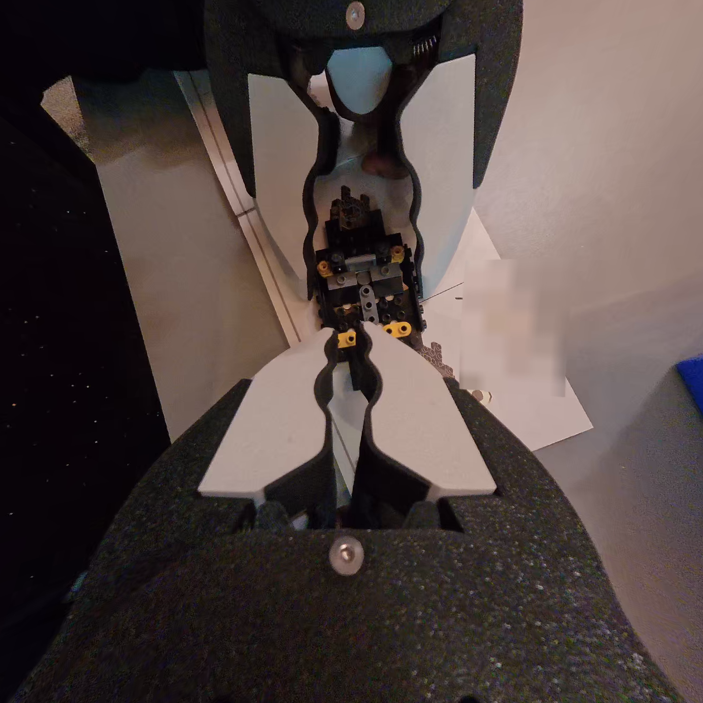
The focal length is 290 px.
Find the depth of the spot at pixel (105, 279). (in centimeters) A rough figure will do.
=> The camera is 19 cm from the spot at pixel (105, 279).
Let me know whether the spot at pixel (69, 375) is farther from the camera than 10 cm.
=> Yes
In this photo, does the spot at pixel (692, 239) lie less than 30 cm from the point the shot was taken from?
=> Yes
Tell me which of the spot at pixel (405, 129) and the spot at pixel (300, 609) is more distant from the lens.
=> The spot at pixel (405, 129) is farther.
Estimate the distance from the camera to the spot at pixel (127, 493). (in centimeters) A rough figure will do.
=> 21 cm, roughly.
